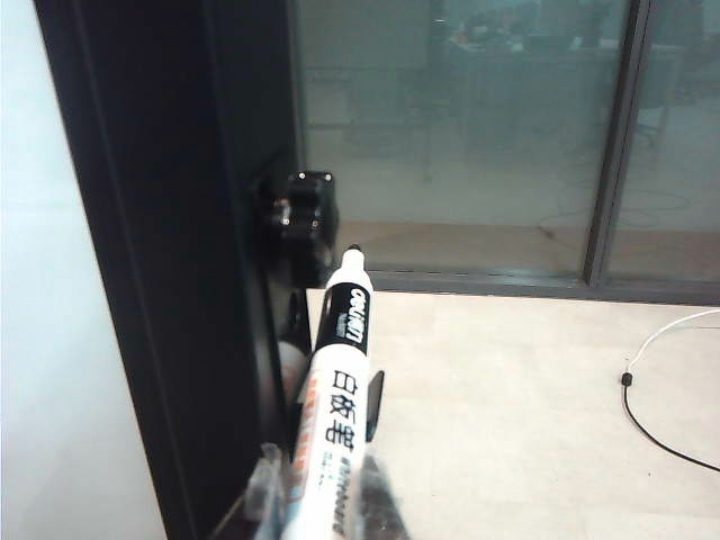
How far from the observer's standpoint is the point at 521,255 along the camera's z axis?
6.372 ft

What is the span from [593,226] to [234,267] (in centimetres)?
196.7

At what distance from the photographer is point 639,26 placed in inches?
60.79

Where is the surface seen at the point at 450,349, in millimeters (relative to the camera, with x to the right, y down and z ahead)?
(275, 264, 1669)

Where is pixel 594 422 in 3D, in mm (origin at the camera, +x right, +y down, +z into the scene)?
(606, 409, 1366)

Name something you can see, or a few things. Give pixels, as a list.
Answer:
- pen [333,420]

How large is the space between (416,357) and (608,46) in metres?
1.14

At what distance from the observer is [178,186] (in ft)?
0.26

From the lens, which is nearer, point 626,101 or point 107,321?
point 107,321

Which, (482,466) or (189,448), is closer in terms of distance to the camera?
(189,448)

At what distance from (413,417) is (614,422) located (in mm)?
533

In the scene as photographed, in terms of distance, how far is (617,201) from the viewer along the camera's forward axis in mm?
1791

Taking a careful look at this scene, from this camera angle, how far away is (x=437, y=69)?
1676 mm

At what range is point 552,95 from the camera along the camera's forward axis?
1682mm

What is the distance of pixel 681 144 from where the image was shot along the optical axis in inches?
67.05

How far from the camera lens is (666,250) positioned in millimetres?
1869

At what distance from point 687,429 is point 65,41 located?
1.61 metres

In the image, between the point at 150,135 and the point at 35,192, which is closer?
the point at 150,135
